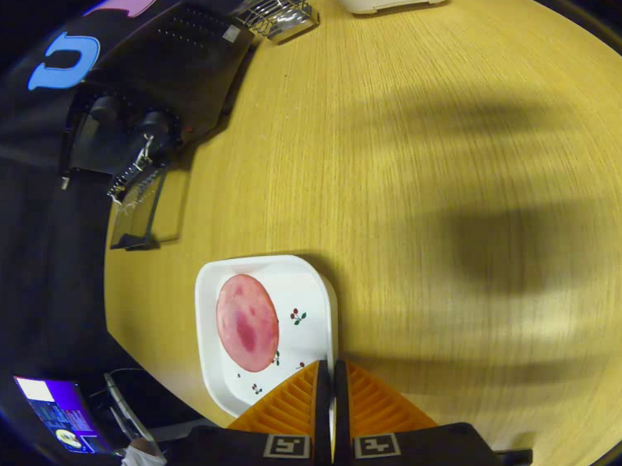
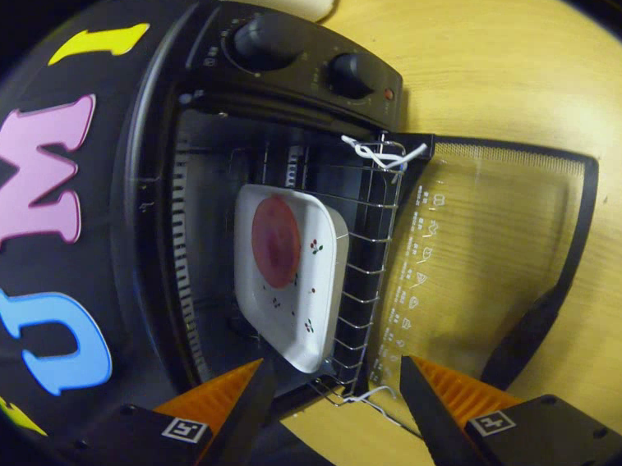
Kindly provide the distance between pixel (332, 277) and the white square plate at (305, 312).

4.3 cm

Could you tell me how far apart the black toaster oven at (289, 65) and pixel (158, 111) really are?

6.8 cm

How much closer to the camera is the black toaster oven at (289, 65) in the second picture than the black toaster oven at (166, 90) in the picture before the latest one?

9.7 cm

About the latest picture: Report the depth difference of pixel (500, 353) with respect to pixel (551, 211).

2.3 cm

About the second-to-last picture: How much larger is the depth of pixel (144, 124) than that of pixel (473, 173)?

10.0 cm

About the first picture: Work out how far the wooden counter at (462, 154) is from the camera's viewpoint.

13.1 cm

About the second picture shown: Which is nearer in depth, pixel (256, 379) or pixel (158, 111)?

pixel (158, 111)

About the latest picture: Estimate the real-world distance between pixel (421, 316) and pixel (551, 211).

14.0 cm

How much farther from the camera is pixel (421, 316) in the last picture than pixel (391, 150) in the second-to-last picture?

4.0 cm

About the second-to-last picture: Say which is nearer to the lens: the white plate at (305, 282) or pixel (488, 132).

pixel (488, 132)

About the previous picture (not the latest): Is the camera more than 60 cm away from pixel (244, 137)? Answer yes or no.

no

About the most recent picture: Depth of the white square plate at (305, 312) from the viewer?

18.3 cm

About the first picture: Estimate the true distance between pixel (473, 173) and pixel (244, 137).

21.7 cm

